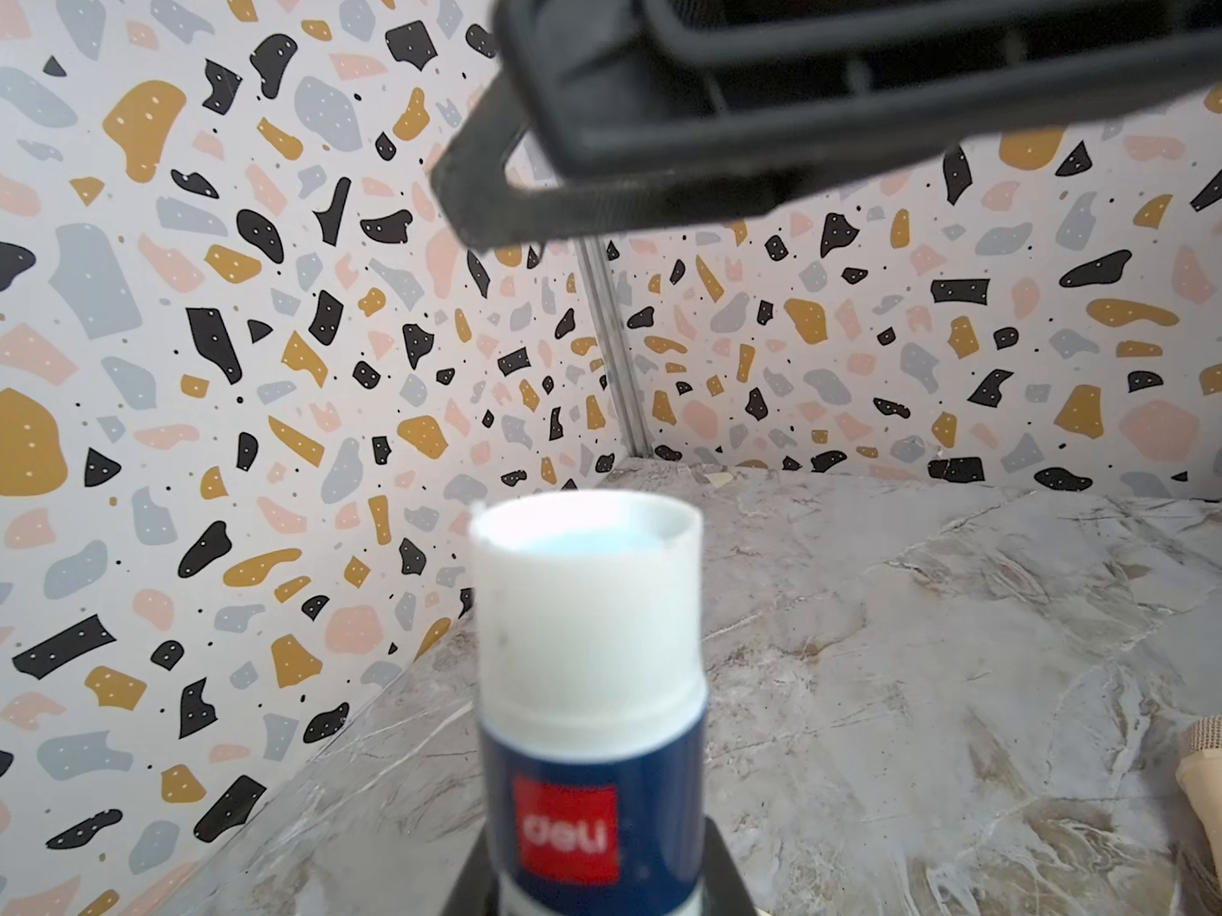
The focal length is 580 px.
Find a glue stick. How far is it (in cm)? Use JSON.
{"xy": [593, 702], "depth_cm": 5.2}
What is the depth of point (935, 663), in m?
0.454
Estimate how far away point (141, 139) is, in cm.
43.1
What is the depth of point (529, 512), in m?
0.063
